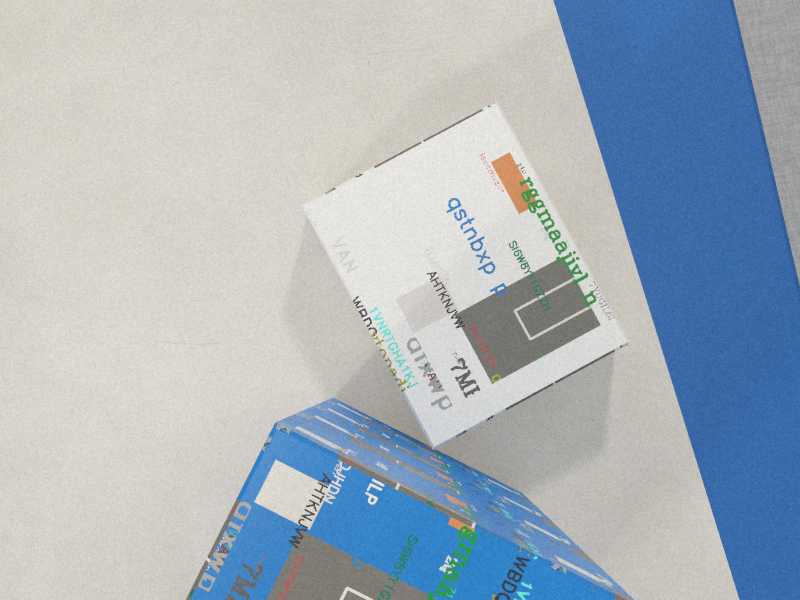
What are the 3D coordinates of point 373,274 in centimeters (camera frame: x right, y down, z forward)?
(-0.8, -0.8, 37.9)

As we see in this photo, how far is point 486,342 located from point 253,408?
8.3cm

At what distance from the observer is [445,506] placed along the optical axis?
21.0cm

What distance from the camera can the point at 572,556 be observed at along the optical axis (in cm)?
24.0

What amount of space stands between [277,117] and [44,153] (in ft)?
0.262

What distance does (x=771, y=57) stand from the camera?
104.3 centimetres

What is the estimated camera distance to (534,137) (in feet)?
1.339

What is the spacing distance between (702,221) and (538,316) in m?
0.073

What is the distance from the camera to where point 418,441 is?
1.295 feet

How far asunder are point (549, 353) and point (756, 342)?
0.078 meters

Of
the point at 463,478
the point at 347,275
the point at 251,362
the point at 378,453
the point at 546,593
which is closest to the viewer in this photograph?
the point at 546,593

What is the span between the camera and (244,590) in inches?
8.04

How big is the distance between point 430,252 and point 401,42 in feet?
0.260

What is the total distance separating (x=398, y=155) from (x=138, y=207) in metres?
0.092

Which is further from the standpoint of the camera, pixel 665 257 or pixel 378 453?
pixel 665 257

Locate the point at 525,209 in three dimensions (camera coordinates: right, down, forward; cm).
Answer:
(4.0, -2.9, 38.0)

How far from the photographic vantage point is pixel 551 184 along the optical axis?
16.03 inches

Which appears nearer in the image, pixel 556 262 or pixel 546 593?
pixel 546 593

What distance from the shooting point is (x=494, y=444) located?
40.2cm

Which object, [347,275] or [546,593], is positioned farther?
[347,275]

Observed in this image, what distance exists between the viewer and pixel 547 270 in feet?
1.244

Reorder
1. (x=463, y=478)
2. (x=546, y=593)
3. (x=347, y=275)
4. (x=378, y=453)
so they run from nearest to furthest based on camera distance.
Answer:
(x=546, y=593)
(x=378, y=453)
(x=463, y=478)
(x=347, y=275)

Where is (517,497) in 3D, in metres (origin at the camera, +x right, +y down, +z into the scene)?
(0.035, 0.059, 0.356)
